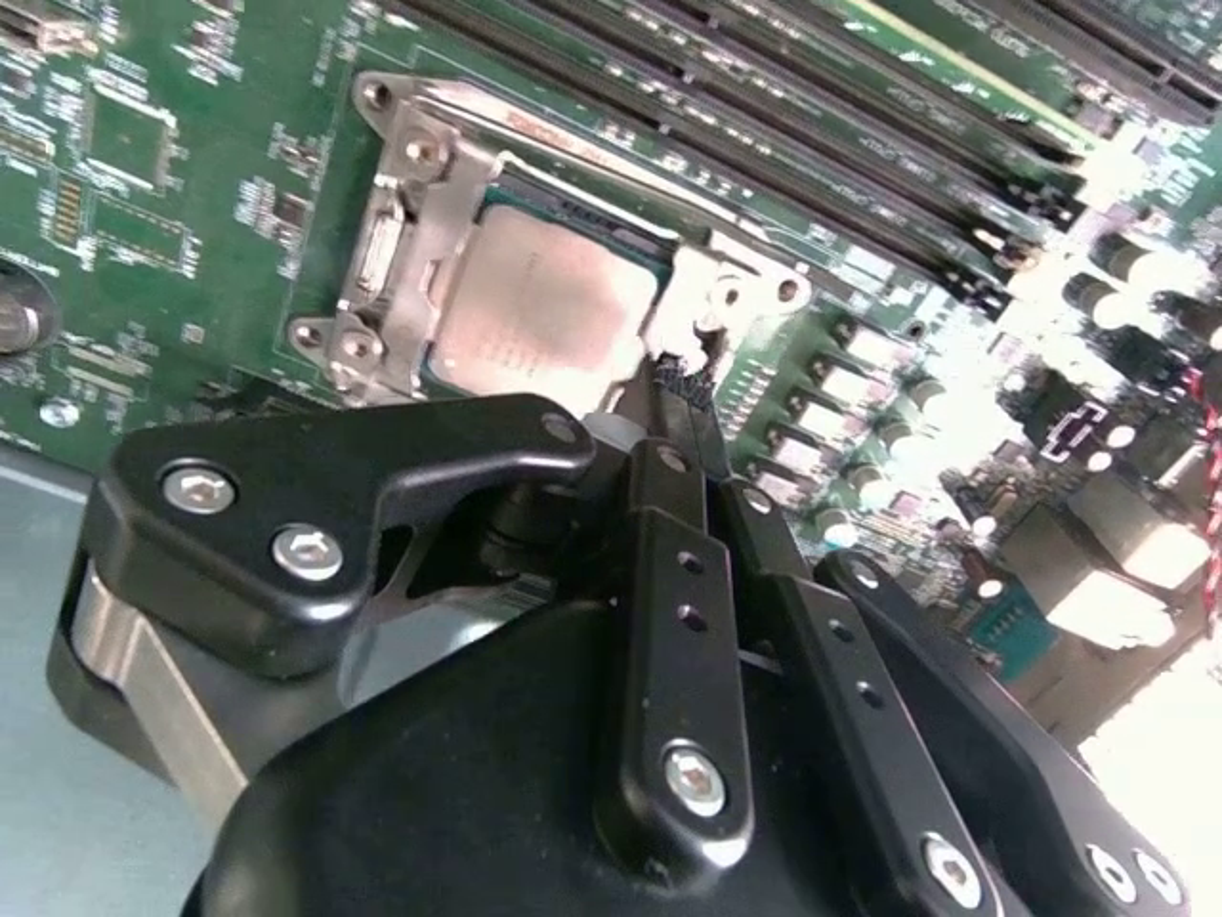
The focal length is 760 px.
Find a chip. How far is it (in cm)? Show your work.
Position in the image: (537, 316)
Opposite edges: (455, 285), (640, 357)
Size in the image = √((640 − 455)² + (357 − 285)²) = 199 px
Real size ≈ 4.3 cm
Depth = focal length × real size ÷ size in the image = 760 × 4.3 ÷ 199 = 16.4 cm
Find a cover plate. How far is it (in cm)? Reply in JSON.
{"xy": [411, 230], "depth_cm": 15.6}
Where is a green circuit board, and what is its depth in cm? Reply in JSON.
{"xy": [174, 230], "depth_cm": 16.3}
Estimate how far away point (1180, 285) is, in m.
0.167
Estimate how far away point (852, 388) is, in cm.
17.3
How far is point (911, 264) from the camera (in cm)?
16.0
